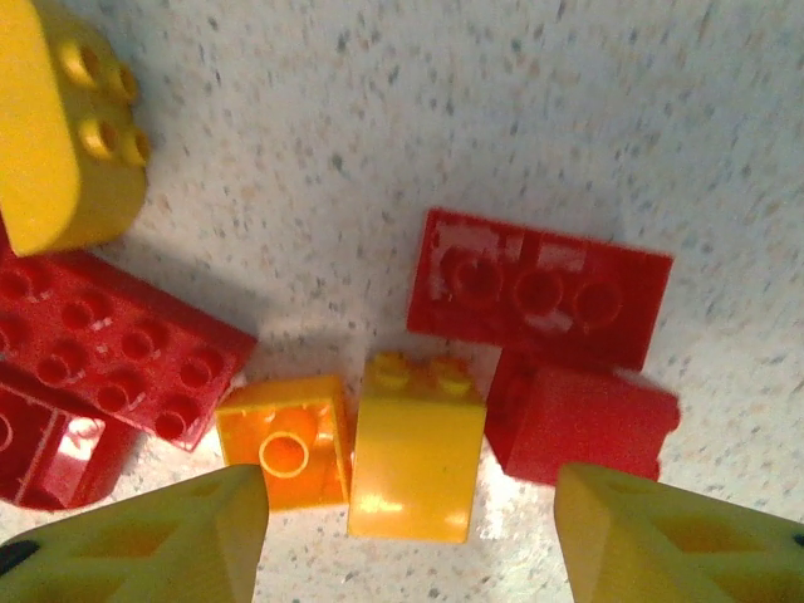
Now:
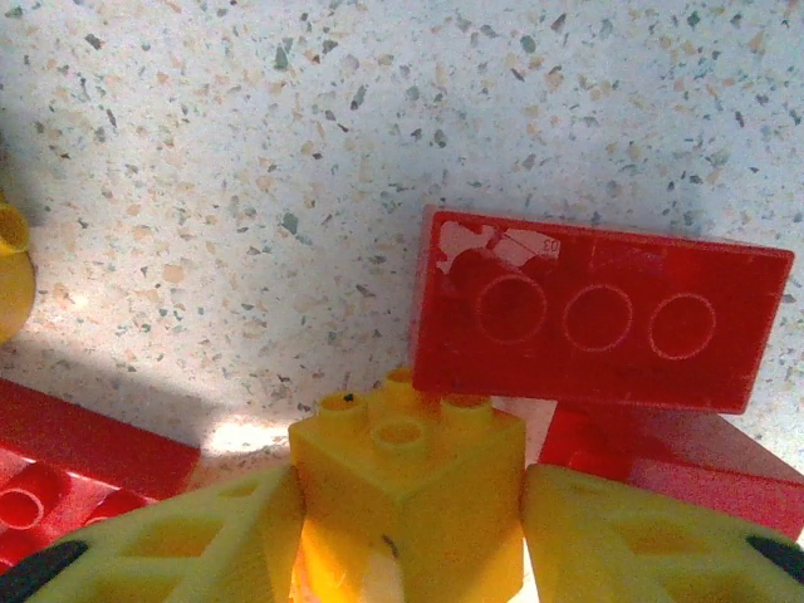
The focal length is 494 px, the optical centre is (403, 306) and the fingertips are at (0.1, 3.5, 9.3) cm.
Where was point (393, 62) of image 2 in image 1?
[420, 51]
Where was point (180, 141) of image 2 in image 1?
[264, 96]
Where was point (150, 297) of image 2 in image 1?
[228, 210]
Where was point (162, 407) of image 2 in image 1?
[225, 298]
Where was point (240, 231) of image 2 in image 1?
[300, 165]
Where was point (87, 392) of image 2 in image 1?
[171, 280]
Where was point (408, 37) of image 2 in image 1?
[432, 33]
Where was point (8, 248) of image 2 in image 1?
[141, 159]
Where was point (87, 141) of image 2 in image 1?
[198, 90]
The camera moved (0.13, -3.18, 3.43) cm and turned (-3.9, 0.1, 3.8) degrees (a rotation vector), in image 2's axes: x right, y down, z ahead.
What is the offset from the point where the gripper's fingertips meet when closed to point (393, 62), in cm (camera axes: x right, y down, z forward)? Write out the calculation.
Same point in image 1: (420, 51)
Lens distortion: small
With the camera's turn undone = (420, 51) rotated by (3.9, -0.1, -3.8) degrees = (401, 6)
Parallax in y = 6 - 62 = -56 px
Pixels from centre = 6 - 306 = -300 px
Depth = (focal length * move down - pixels from centre * move ahead) / parallax = (494 * (-3.18) - (-300) * 3.43) / (-56) = (-1570.92 - (-1029)) / (-56) = -541.92 / (-56) = 9.7 cm
Right of the camera = (x - centre x) * depth / focal length = (393 - 403) * 9.7 / 494 = -0.2 cm
Down from the camera = (y - centre y) * depth / focal length = (62 - 306) * 9.7 / 494 = -4.8 cm
From the fingertips = (right, down, depth) - fingertips = (-0.2, -4.8, 9.7) - (0.1, 3.5, 9.3) = (-0.3, -8.3, 0.4) cm
Between the fingers? no
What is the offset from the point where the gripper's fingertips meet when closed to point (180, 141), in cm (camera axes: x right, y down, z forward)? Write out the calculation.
Same point in image 1: (264, 96)
Lens distortion: small
With the camera's turn undone = (264, 96) rotated by (3.9, -0.1, -3.8) degrees = (243, 65)
Parallax in y = 65 - 141 = -76 px
Pixels from centre = 65 - 306 = -241 px
Depth = (focal length * move down - pixels from centre * move ahead) / parallax = (494 * (-3.18) - (-241) * 3.43) / (-76) = (-1570.92 - (-826.63)) / (-76) = -744.29 / (-76) = 9.8 cm
Right of the camera = (x - centre x) * depth / focal length = (180 - 403) * 9.8 / 494 = -4.4 cm
Down from the camera = (y - centre y) * depth / focal length = (141 - 306) * 9.8 / 494 = -3.3 cm
From the fingertips = (right, down, depth) - fingertips = (-4.4, -3.3, 9.8) - (0.1, 3.5, 9.3) = (-4.5, -6.8, 0.5) cm
Between the fingers? no
